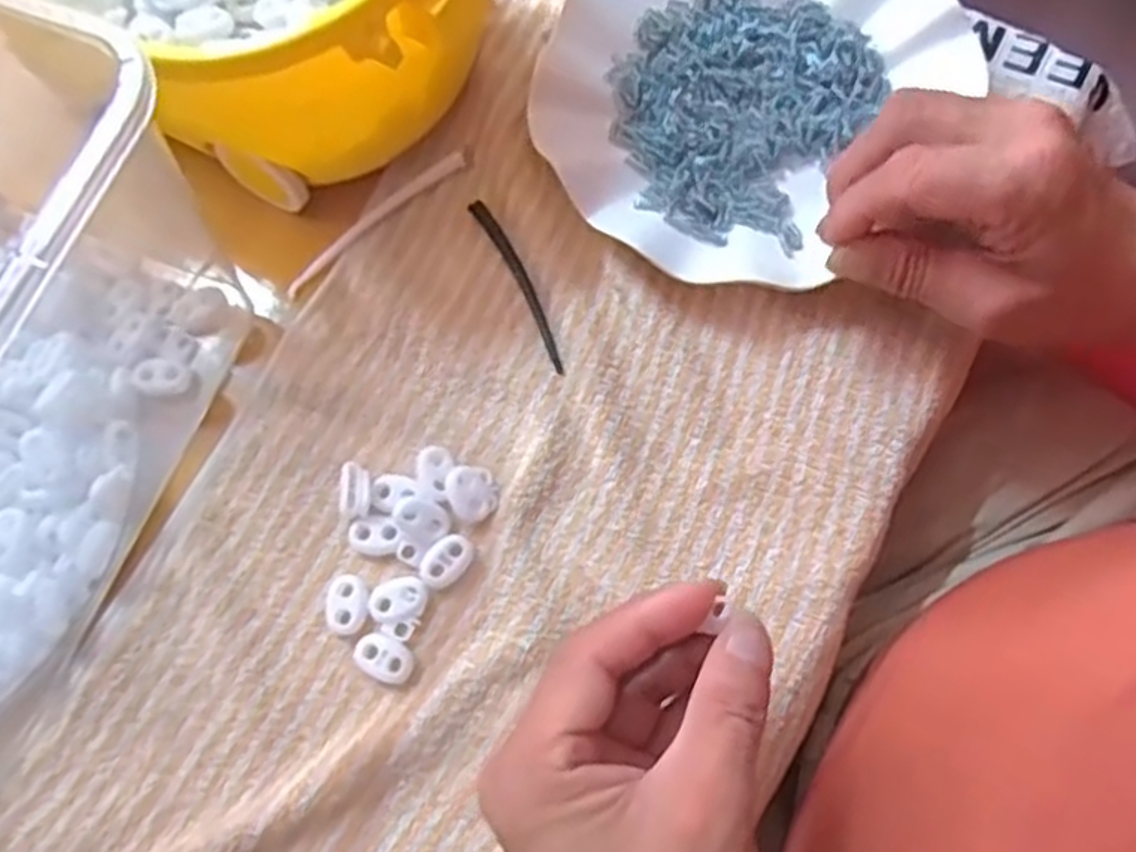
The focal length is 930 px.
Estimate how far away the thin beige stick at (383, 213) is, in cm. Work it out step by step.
Edge pixels: (286, 290), (466, 150)
Physical size ≈ 9.7 cm
Size in the image = sqrt((466 - 286)^2 + (290 - 150)^2) = 228 px
Depth = focal length * physical size / size in the image = 930 * 9.7 / 228 = 39.6 cm
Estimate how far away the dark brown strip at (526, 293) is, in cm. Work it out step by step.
Edge pixels: (473, 200), (564, 371)
Physical size ≈ 8.1 cm
Size in the image = sqrt((564 - 473)^2 + (371 - 200)^2) = 194 px
Depth = focal length * physical size / size in the image = 930 * 8.1 / 194 = 38.8 cm
